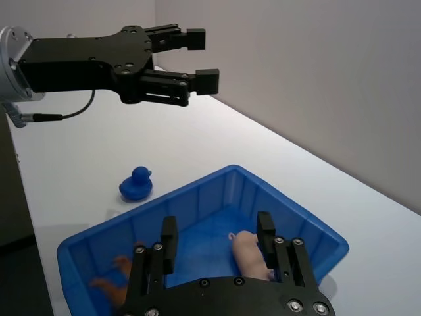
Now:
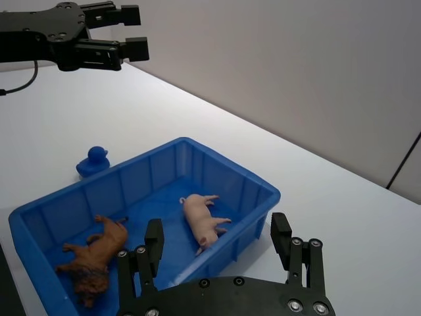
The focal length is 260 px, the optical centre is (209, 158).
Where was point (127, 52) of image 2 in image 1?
[195, 85]
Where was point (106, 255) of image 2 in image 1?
hidden
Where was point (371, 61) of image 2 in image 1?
out of view
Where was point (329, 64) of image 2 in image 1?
[402, 92]
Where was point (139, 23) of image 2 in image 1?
[203, 47]
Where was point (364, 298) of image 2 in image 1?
out of view
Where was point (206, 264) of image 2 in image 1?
out of view
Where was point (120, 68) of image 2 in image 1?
[186, 104]
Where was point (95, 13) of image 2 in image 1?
[159, 37]
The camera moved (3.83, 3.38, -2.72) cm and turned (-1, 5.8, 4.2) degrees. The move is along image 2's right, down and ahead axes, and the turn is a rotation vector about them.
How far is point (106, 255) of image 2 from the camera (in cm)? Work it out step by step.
Same point in image 1: hidden, so can't triangulate
Depth ≈ 26.9 cm
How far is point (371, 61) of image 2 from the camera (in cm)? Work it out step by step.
Same point in image 1: out of view, so can't triangulate
Depth ≈ 39.9 cm
